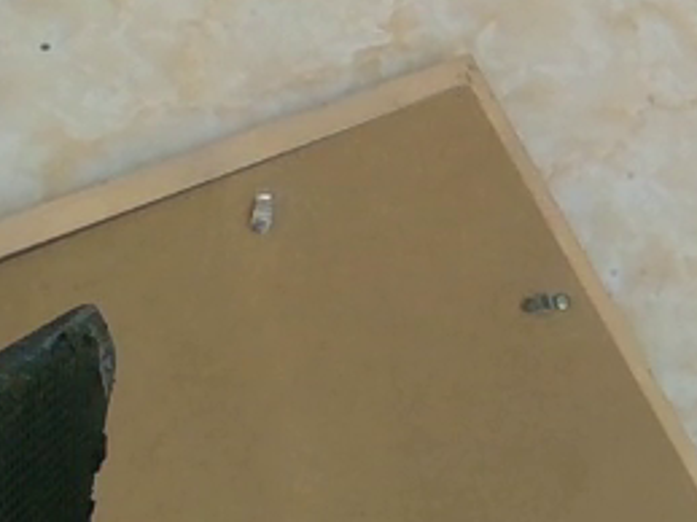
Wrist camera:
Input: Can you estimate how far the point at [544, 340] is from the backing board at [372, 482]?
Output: ~10.2 centimetres.
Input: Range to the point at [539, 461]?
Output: ~49.0 centimetres.
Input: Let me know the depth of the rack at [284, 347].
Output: Not in the image.
